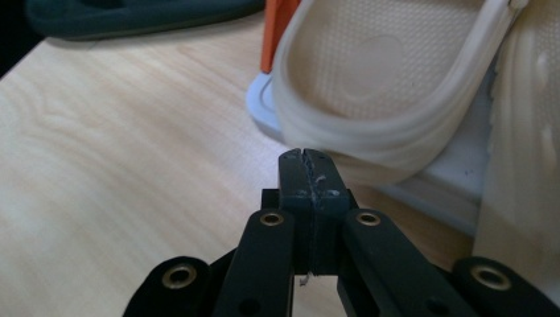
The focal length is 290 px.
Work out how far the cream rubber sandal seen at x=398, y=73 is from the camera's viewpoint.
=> I'd say 11.5 cm.
